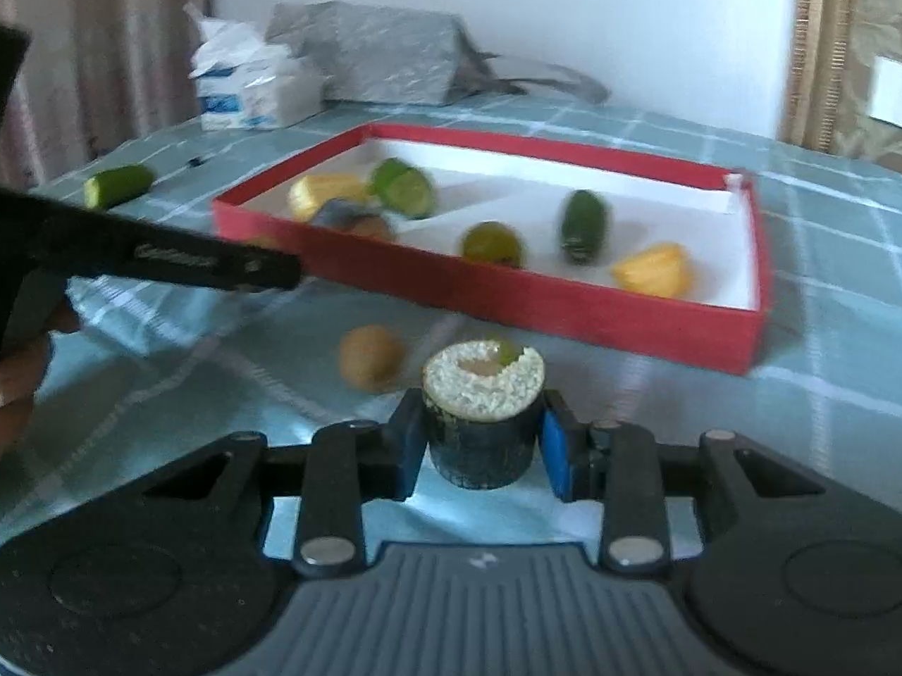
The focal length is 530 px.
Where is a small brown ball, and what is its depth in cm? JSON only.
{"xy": [370, 355], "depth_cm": 19.9}
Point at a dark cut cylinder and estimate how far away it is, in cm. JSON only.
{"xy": [471, 453], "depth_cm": 12.2}
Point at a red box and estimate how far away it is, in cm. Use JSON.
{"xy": [656, 189], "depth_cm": 37.1}
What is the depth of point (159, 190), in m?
0.410
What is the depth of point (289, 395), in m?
0.204
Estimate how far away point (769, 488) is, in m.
0.071
